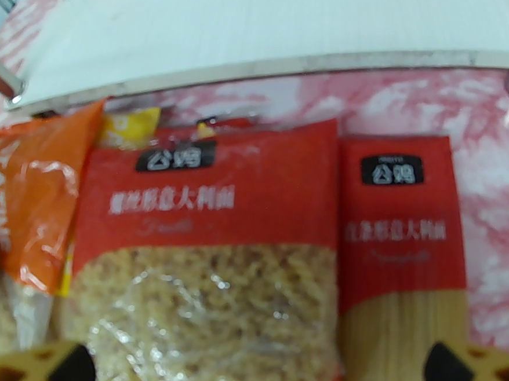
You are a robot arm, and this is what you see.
1. Which side edge of the image is the red spaghetti pack near (x=402, y=281) close to, right or left?
A: right B: left
A
2. Which thirds line could the red spaghetti pack near (x=402, y=281) reach without crossing the centre of the frame: right or left?
A: right B: left
A
